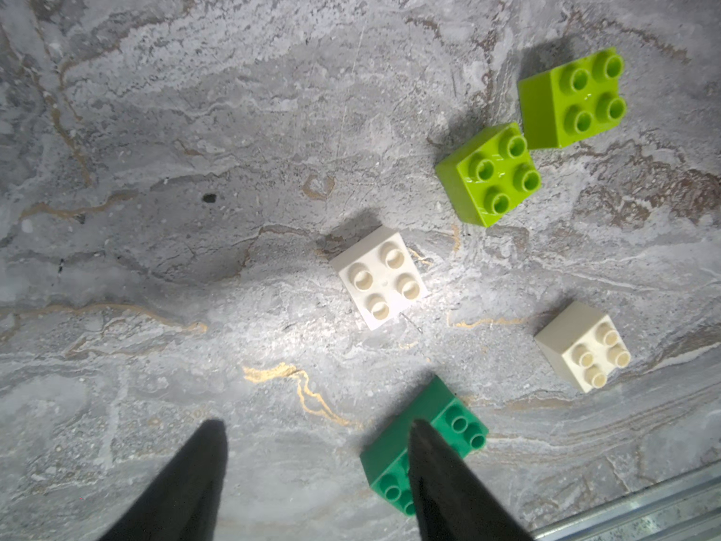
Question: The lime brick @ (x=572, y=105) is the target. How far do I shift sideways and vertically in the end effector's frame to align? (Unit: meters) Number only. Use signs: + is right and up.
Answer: 0.110, 0.083

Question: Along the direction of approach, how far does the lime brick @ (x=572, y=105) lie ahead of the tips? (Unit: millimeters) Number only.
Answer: 91

